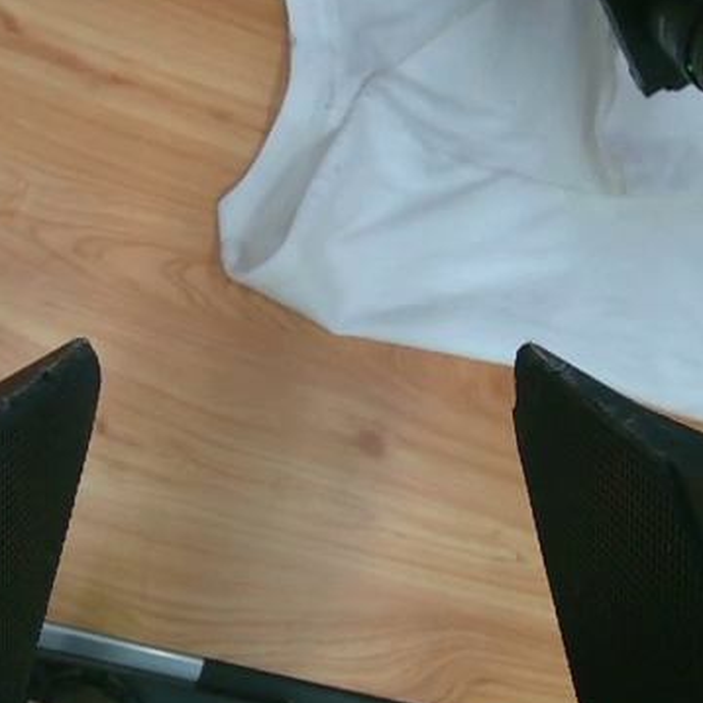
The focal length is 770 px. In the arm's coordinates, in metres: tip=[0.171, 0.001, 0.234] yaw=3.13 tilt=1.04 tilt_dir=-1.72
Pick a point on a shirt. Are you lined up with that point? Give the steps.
Shirt: at (493, 179)
Going straight down, the gripper lands at: (196, 378)
Error right in the image ≈ 0.155 m
Error up in the image ≈ 0.108 m
Image right, in the arm's axes = (cos(yaw), sin(yaw)) = (cos(3.13), sin(3.13)) = (-1.000, 0.012)
Image up, in the arm's axes = (-sin(yaw), cos(yaw)) = (-0.012, -1.000)
Move = error right * image right + error up * image up = 0.155 * (-1.000, 0.012) + 0.108 * (-0.012, -1.000) = (-0.156, -0.106) m
Target = tip + move = (0.171, 0.001) + (-0.156, -0.106) = (0.015, -0.105) m
Distance to move = sqrt((-0.156)^2 + (-0.106)^2) = 0.189 m
Lined up (within 0.02 m)? 0.189 >= 0.02, so no
